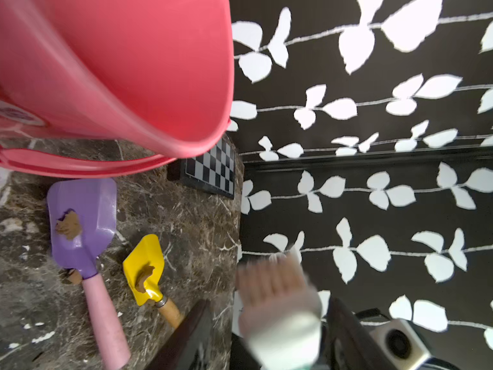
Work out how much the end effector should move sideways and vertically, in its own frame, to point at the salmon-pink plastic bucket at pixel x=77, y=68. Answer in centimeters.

5.8 cm to the left, 8.8 cm up

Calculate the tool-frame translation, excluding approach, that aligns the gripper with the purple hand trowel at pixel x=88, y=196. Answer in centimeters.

19.0 cm to the left, 2.7 cm down

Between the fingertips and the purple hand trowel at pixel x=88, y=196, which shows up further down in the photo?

the fingertips

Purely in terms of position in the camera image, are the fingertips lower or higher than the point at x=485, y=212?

lower

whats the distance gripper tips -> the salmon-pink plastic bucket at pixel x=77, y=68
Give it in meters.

0.106 m

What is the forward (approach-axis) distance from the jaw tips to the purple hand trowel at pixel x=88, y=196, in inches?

5.5 in

